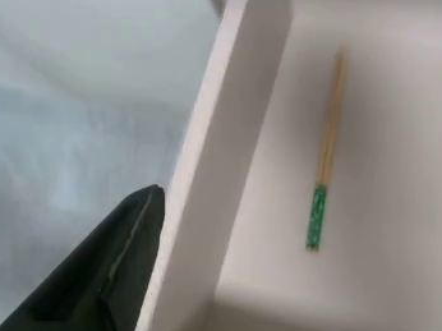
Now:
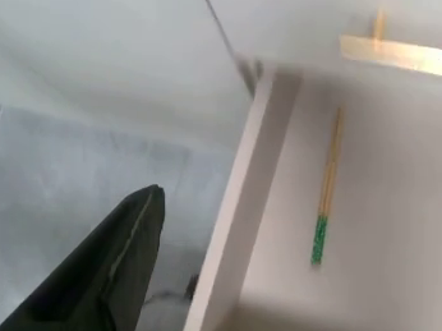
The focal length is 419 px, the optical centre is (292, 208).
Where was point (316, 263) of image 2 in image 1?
[312, 248]
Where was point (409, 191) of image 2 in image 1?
[434, 151]
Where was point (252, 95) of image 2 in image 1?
[223, 19]
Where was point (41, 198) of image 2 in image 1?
[11, 186]
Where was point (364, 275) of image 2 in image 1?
[376, 262]
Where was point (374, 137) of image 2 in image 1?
[388, 83]
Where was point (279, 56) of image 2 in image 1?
out of view
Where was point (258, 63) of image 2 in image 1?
out of view
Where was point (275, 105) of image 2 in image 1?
[255, 35]
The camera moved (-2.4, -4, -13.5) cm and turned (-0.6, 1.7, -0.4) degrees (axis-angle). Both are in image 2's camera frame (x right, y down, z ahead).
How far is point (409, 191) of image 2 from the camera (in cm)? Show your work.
Same point in image 1: (434, 151)
Lens distortion: small
Without the rotation = (434, 151) rotated by (0.6, -1.7, 0.4) degrees = (421, 148)
Parallax in y = 148 - 191 = -43 px
Pixels from centre = 148 - 208 = -60 px
Depth = (focal length * move down - pixels from centre * move ahead) / parallax = (419 * (-4) - (-60) * (-13.5)) / (-43) = (-1676 - 810) / (-43) = -2486 / (-43) = 57.8 cm
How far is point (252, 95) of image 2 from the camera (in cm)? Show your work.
Same point in image 1: (223, 19)
Lens distortion: small
Without the rotation = (223, 19) rotated by (0.6, -1.7, 0.4) degrees = (211, 12)
Parallax in y = 12 - 95 = -83 px
Pixels from centre = 12 - 208 = -196 px
Depth = (focal length * move down - pixels from centre * move ahead) / parallax = (419 * (-4) - (-196) * (-13.5)) / (-83) = (-1676 - 2646) / (-83) = -4322 / (-83) = 52.1 cm
